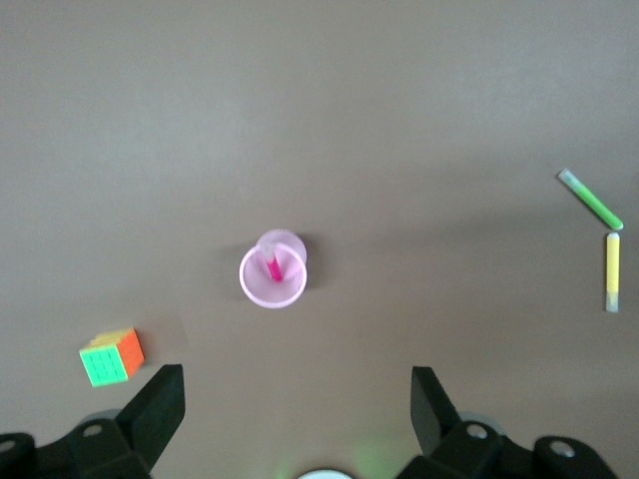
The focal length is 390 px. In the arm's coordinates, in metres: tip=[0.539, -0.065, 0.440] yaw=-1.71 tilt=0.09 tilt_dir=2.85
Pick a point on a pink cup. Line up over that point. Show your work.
Pink cup: at (270, 293)
Spot straight below the gripper: (319, 234)
Error right in the image ≈ -0.073 m
Error up in the image ≈ -0.078 m
Image right, in the arm's axes = (cos(yaw), sin(yaw)) = (cos(-1.71), sin(-1.71)) = (-0.139, -0.990)
Image up, in the arm's axes = (-sin(yaw), cos(yaw)) = (0.990, -0.139)
Move = error right × image right + error up × image up = -0.073 × (-0.139, -0.990) + (-0.078) × (0.990, -0.139) = (-0.067, 0.083) m
New position = tip + move = (0.539, -0.065) + (-0.067, 0.083) = (0.472, 0.018) m
Distance to move = √((-0.067)² + 0.083²) = 0.107 m
Lined up to begin with (within 0.02 m)? 0.107 ≥ 0.02, so no
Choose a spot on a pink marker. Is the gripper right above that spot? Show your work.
Pink marker: at (267, 249)
Spot straight below the gripper: (319, 234)
Error right in the image ≈ -0.066 m
Error up in the image ≈ -0.004 m
Image right, in the arm's axes = (cos(yaw), sin(yaw)) = (cos(-1.71), sin(-1.71)) = (-0.139, -0.990)
Image up, in the arm's axes = (-sin(yaw), cos(yaw)) = (0.990, -0.139)
Move = error right × image right + error up × image up = -0.066 × (-0.139, -0.990) + (-0.004) × (0.990, -0.139) = (0.005, 0.066) m
New position = tip + move = (0.539, -0.065) + (0.005, 0.066) = (0.544, 0.001) m
Distance to move = √(0.005² + 0.066²) = 0.066 m
Lined up (within 0.02 m)? 0.066 ≥ 0.02, so no
